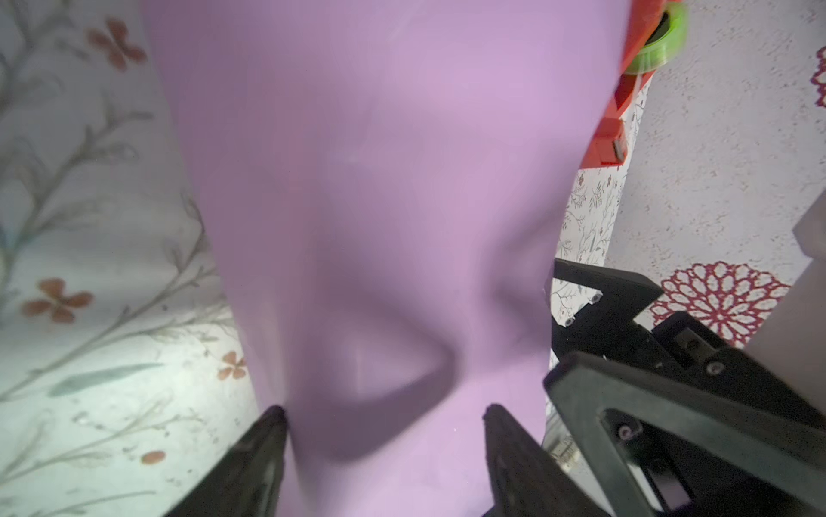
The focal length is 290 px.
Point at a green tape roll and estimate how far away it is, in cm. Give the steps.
Location: (667, 42)
Edges: (651, 36), (678, 53)
Size in pixels = √((678 − 651)² + (53 − 36)²) = 32 px
Physical size ≈ 2.5 cm
Distance = focal length × physical size / size in pixels = 290 × 2.5 / 32 = 22.7 cm
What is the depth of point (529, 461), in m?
0.07
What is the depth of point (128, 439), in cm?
11.1
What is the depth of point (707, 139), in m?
0.48
